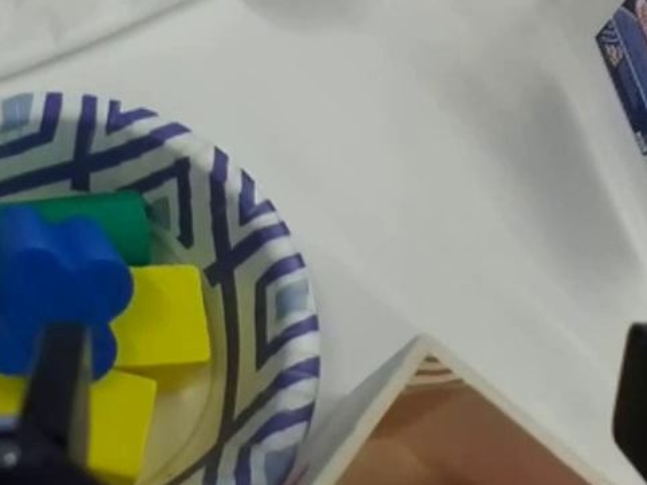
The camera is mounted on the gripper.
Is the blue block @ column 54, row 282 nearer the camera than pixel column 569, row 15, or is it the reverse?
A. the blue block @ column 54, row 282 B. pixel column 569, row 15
A

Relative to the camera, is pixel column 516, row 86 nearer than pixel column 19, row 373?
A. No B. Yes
A

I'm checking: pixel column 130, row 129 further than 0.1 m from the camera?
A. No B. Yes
B

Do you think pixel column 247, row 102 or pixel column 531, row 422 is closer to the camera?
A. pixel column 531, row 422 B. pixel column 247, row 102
A

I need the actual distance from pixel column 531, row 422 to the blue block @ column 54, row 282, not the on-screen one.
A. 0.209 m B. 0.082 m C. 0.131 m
C

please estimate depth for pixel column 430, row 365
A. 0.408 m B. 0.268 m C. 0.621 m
B

